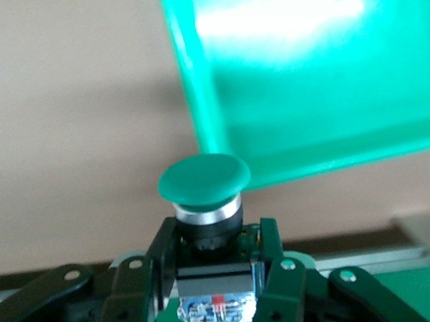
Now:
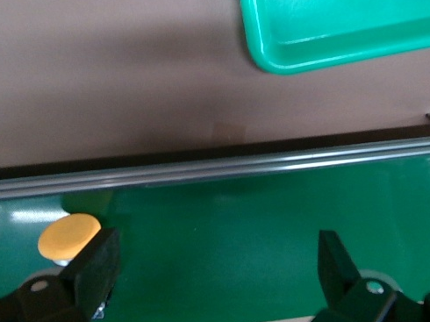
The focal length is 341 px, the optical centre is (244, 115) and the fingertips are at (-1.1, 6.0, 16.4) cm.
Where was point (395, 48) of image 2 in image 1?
[345, 163]
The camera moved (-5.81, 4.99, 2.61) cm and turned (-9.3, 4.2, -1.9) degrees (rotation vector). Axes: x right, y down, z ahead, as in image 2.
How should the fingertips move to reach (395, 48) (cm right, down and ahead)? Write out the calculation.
In image 1: (345, 163)
Lens distortion: small
Corrected for the turn = (345, 163) rotated by (9.3, -4.2, 1.9) degrees = (317, 110)
Shift in x = 317 - 395 = -78 px
Pixels from centre = 317 - 244 = 73 px
Depth = (focal length × move right - pixels from centre × move ahead) / shift = (341 × (-5.81) - 73 × 2.61) / (-78) = (-1981.21 - 190.53) / (-78) = -2171.74 / (-78) = 27.8 cm
Right of the camera = (x - centre x) × depth / focal length = (395 - 244) × 27.8 / 341 = 12.3 cm
Down from the camera = (y - centre y) × depth / focal length = (48 - 115) × 27.8 / 341 = -5.5 cm
From the fingertips = (right, down, depth) - fingertips = (12.3, -5.5, 27.8) - (-1.1, 6.0, 16.4) = (13.4, -11.5, 11.4) cm
Would closing now pinch that exact spot? no
